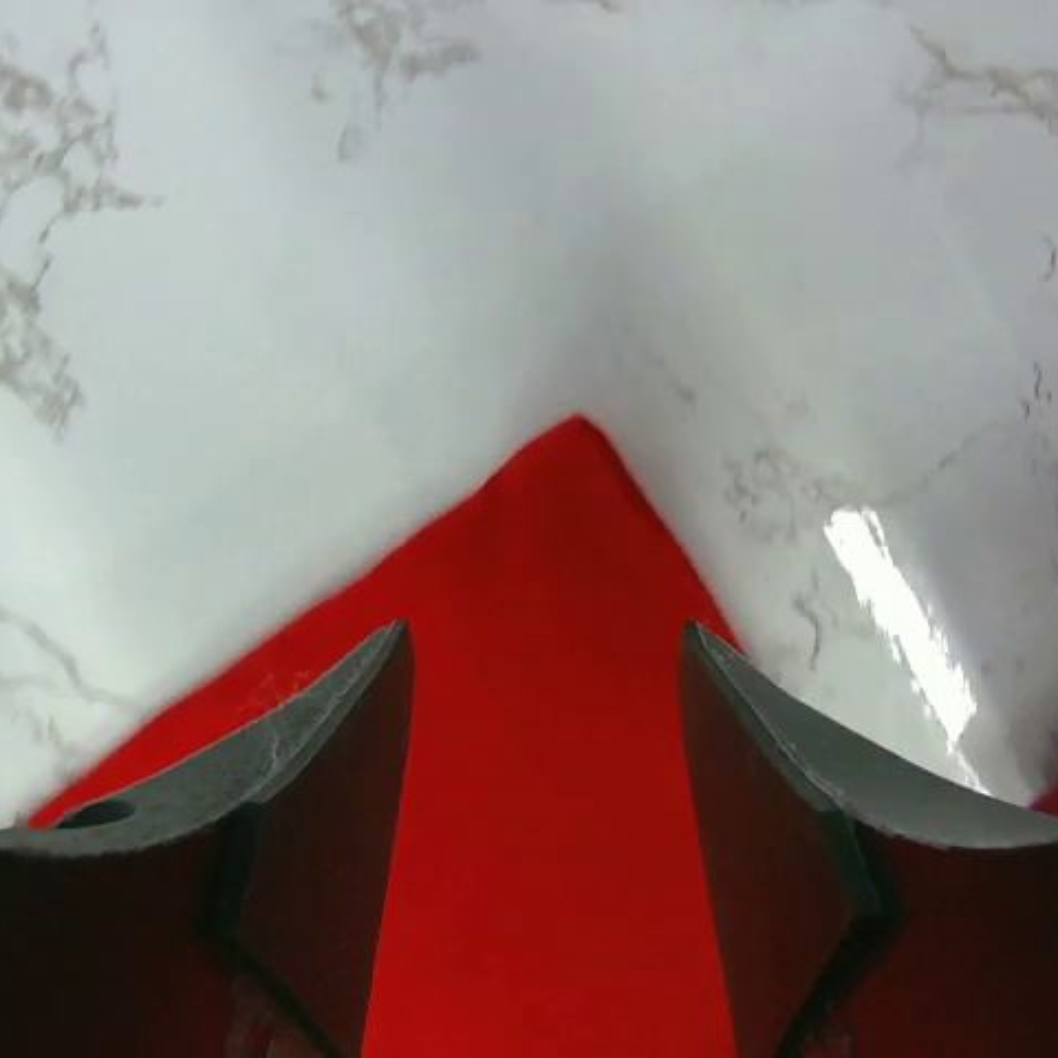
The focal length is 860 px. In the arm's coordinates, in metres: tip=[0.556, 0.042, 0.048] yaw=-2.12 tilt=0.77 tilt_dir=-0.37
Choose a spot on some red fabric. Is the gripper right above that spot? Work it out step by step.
Red fabric: at (545, 931)
Going straight down, the gripper lands at: (567, 618)
Gap right in the picture ≈ -0.006 m
Gap up in the picture ≈ -0.069 m
Picture right, in the arm's axes = (cos(yaw), sin(yaw)) = (cos(-2.12), sin(-2.12)) = (-0.522, -0.853)
Picture up, in the arm's axes = (-sin(yaw), cos(yaw)) = (0.853, -0.522)
Move = gap right × picture right + gap up × picture up = -0.006 × (-0.522, -0.853) + (-0.069) × (0.853, -0.522) = (-0.056, 0.041) m
Target = tip + move = (0.556, 0.042) + (-0.056, 0.041) = (0.500, 0.083) m
Distance to move = √((-0.056)² + 0.041²) = 0.069 m
Lined up (within 0.02 m)? 0.069 ≥ 0.02, so no
